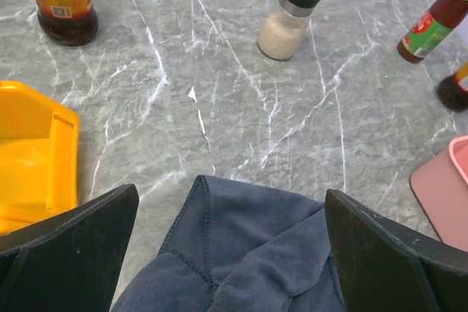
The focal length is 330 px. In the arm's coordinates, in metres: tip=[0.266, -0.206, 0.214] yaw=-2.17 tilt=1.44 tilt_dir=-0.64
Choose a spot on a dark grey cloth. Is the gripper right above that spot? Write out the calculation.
Dark grey cloth: pixel (240, 279)
Where the gripper would land: (178, 274)
Offset right in the image ~ 0.048 m
Offset up in the image ~ -0.007 m
Image right, in the arm's axes = (cos(yaw), sin(yaw)) = (cos(-2.17), sin(-2.17)) = (-0.564, -0.826)
Image up, in the arm's axes = (-sin(yaw), cos(yaw)) = (0.826, -0.564)
Move = offset right * image right + offset up * image up = 0.048 * (-0.564, -0.826) + (-0.007) * (0.826, -0.564) = (-0.033, -0.036) m
Goal = tip + move = (0.266, -0.206) + (-0.033, -0.036) = (0.233, -0.242) m
Length of the move = sqrt((-0.033)**2 + (-0.036)**2) = 0.049 m
Lined up (within 0.02 m)? 0.049 >= 0.02, so no
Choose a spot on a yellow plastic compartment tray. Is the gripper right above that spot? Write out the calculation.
Yellow plastic compartment tray: pixel (28, 134)
Where the gripper would land: (178, 274)
Offset right in the image ~ -0.164 m
Offset up in the image ~ 0.123 m
Image right, in the arm's axes = (cos(yaw), sin(yaw)) = (cos(-2.17), sin(-2.17)) = (-0.564, -0.826)
Image up, in the arm's axes = (-sin(yaw), cos(yaw)) = (0.826, -0.564)
Move = offset right * image right + offset up * image up = -0.164 * (-0.564, -0.826) + 0.123 * (0.826, -0.564) = (0.194, 0.066) m
Goal = tip + move = (0.266, -0.206) + (0.194, 0.066) = (0.460, -0.140) m
Length of the move = sqrt(0.194**2 + 0.066**2) = 0.205 m
Lined up (within 0.02 m)? 0.205 >= 0.02, so no
